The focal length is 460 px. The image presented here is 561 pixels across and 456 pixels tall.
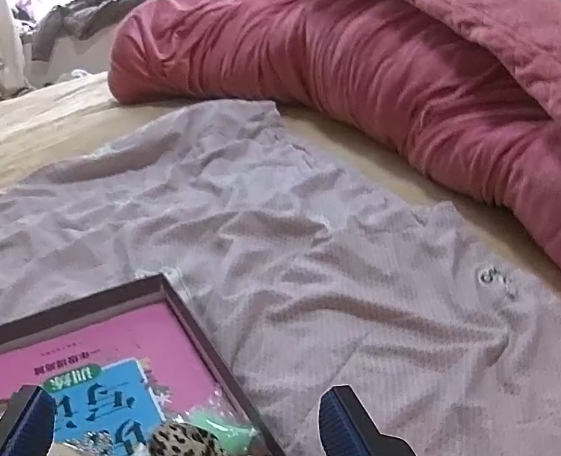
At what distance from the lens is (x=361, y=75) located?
659 millimetres

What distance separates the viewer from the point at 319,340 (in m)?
0.350

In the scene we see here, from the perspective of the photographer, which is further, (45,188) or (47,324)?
(45,188)

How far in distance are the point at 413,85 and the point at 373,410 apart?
42.8 centimetres

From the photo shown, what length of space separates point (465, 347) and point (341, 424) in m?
0.262

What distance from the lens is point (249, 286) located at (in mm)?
412

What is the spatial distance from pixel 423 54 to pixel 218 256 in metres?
0.375

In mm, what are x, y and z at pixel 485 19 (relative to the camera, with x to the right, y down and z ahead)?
(244, -239, 455)

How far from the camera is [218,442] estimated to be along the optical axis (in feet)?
0.724

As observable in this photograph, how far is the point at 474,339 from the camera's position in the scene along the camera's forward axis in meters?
0.336

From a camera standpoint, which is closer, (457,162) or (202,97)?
(457,162)

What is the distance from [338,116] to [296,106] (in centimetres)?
18.8

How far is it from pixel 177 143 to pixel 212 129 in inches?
2.45

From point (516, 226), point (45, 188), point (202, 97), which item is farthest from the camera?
point (202, 97)

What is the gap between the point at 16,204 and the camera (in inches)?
24.56

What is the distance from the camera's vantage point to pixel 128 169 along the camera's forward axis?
0.701 meters

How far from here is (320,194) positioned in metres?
0.558

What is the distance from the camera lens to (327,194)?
0.557 m

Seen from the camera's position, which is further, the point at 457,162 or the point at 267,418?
the point at 457,162

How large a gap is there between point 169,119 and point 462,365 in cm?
59.5

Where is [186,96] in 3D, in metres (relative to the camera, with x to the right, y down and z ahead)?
(-0.222, -0.328, 1.090)

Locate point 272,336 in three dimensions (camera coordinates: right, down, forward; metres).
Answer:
(-0.006, 0.087, 0.366)

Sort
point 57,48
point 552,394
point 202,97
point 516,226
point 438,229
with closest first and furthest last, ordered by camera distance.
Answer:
point 552,394
point 438,229
point 516,226
point 202,97
point 57,48
